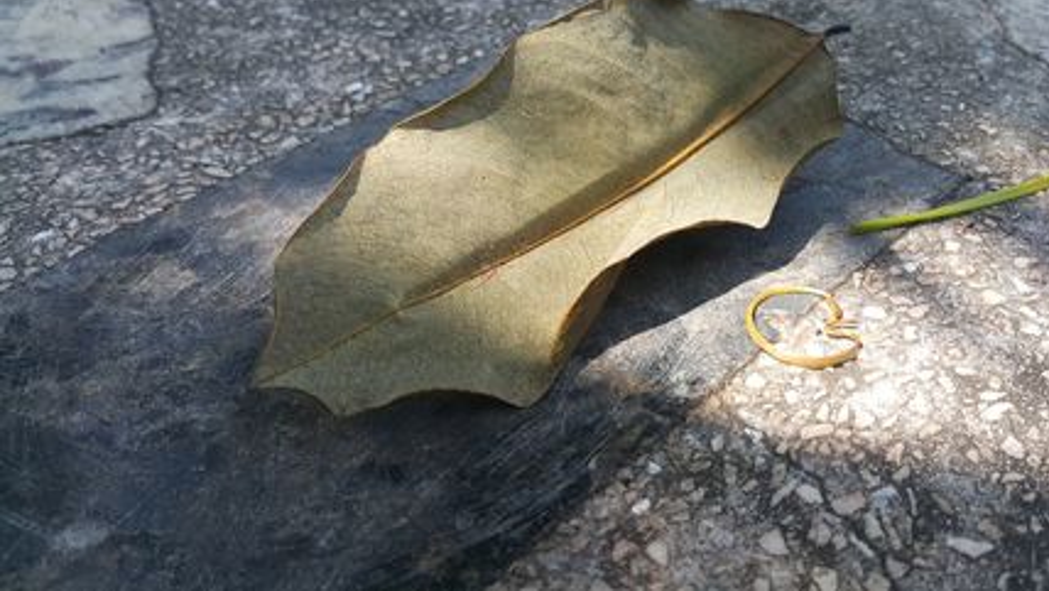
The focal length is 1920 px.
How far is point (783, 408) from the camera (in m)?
0.300
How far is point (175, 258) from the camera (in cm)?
33.7
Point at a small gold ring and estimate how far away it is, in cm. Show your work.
Position in the image: (827, 329)
Opposite edges: (746, 310), (861, 346)
Size in the image = √((861 - 746)² + (346 - 310)²) = 121 px
Physical size ≈ 2.0 cm
Depth = focal length × physical size / size in the image = 1920 × 2.0 / 121 = 31.7 cm
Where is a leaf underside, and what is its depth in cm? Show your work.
Position in the image: (540, 199)
Opposite edges: (256, 381), (805, 33)
Size in the image = √((805 - 256)² + (381 - 33)²) = 650 px
Physical size ≈ 10.2 cm
Depth = focal length × physical size / size in the image = 1920 × 10.2 / 650 = 30.1 cm
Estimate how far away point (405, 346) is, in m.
0.282
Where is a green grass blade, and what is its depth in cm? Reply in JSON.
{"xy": [991, 194], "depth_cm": 34.1}
